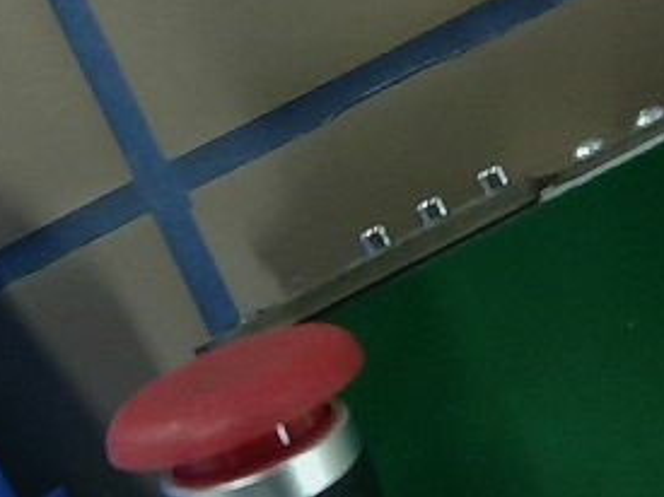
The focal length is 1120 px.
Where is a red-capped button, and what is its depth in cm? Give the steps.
Position in the image: (208, 421)
Edge pixels: (110, 450), (359, 367)
Size in pixels = sqrt((359 - 110)^2 + (450 - 367)^2) = 262 px
True size ≈ 3.7 cm
Depth = focal length * true size / size in pixels = 1120 * 3.7 / 262 = 15.8 cm
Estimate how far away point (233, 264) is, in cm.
31.1
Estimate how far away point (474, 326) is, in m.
0.238
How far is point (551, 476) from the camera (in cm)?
23.7
